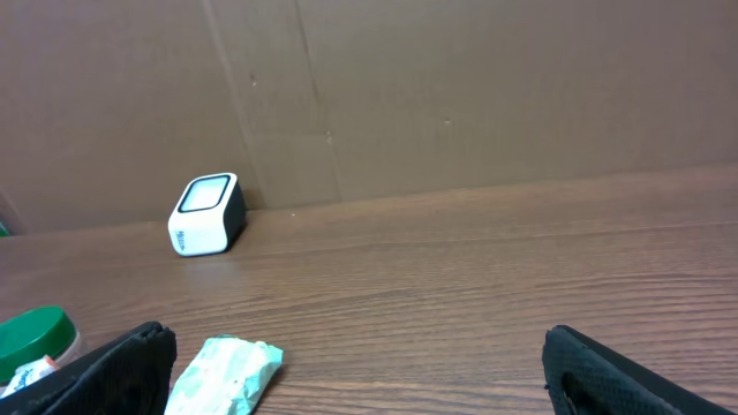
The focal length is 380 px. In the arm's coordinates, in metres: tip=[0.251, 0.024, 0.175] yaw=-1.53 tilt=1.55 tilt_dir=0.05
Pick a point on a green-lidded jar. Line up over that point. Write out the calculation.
Green-lidded jar: at (39, 334)
Going straight down, the gripper lands: below the image
Gap right in the image ≈ -0.293 m
Gap up in the image ≈ 0.155 m
Image right, in the arm's axes = (cos(yaw), sin(yaw)) = (cos(-1.53), sin(-1.53)) = (0.041, -0.999)
Image up, in the arm's axes = (-sin(yaw), cos(yaw)) = (0.999, 0.041)
Move = gap right · image right + gap up · image up = -0.293 · (0.041, -0.999) + 0.155 · (0.999, 0.041) = (0.143, 0.299) m
New position = tip + move = (0.251, 0.024) + (0.143, 0.299) = (0.394, 0.323) m
Distance to move = √(0.143² + 0.299²) = 0.331 m
Lined up already (within 0.02 m)? 0.331 ≥ 0.02, so no
